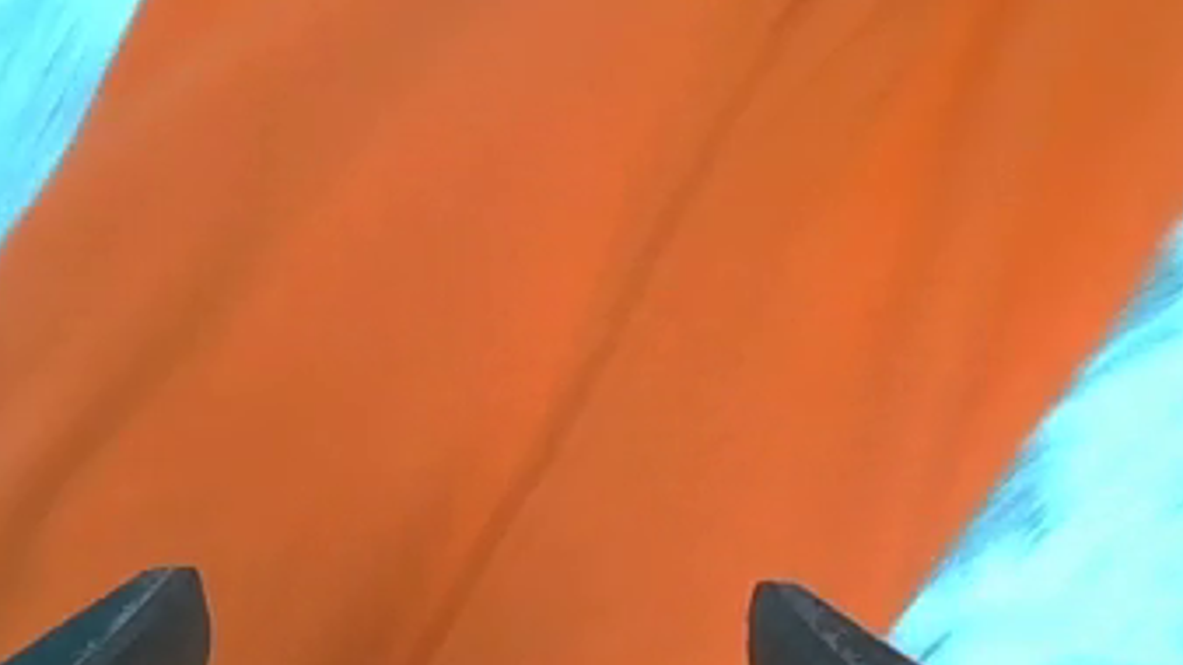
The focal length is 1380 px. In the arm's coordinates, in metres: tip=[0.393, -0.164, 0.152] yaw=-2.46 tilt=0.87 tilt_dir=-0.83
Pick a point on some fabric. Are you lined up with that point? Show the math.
Fabric: at (677, 78)
Where the gripper would land if lowered straight down: (528, 526)
Gap right in the image ≈ 0.029 m
Gap up in the image ≈ 0.088 m
Image right, in the arm's axes = (cos(yaw), sin(yaw)) = (cos(-2.46), sin(-2.46)) = (-0.777, -0.630)
Image up, in the arm's axes = (-sin(yaw), cos(yaw)) = (0.630, -0.777)
Move = gap right × image right + gap up × image up = 0.029 × (-0.777, -0.630) + 0.088 × (0.630, -0.777) = (0.033, -0.087) m
Goal = tip + move = (0.393, -0.164) + (0.033, -0.087) = (0.426, -0.251) m
Length of the move = √(0.033² + (-0.087)²) = 0.093 m
Lined up (within 0.02 m)? 0.093 ≥ 0.02, so no
